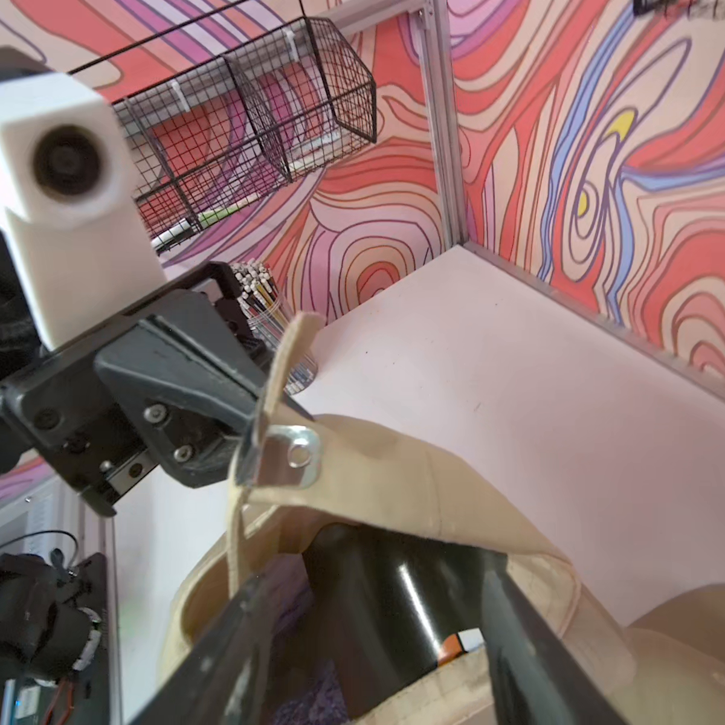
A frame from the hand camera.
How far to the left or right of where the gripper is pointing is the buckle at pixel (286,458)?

Left 28 mm.

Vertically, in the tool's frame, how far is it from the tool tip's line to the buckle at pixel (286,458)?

Up 14 mm.

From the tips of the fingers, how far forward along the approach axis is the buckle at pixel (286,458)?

Roughly 28 mm.

